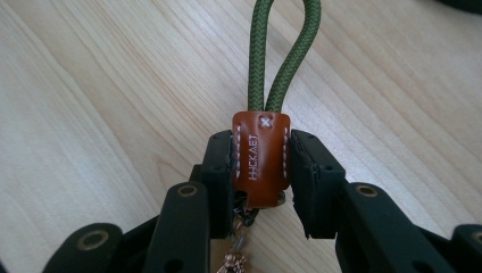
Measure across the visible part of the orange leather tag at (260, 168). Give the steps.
Physical size ≈ 3.7 cm
Edge pixels: (260, 112), (260, 207)
Apparent size = 207 - 112 = 95 px
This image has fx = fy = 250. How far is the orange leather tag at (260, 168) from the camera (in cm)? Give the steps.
Depth = focal length × physical size / apparent size = 250 × 3.7 / 95 = 9.7 cm
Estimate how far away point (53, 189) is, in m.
0.139
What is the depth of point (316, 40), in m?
0.146
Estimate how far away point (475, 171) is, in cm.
13.4
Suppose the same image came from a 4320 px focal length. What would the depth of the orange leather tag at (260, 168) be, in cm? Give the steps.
Depth = focal length × physical size / apparent size = 4320 × 3.7 / 95 = 168.3 cm
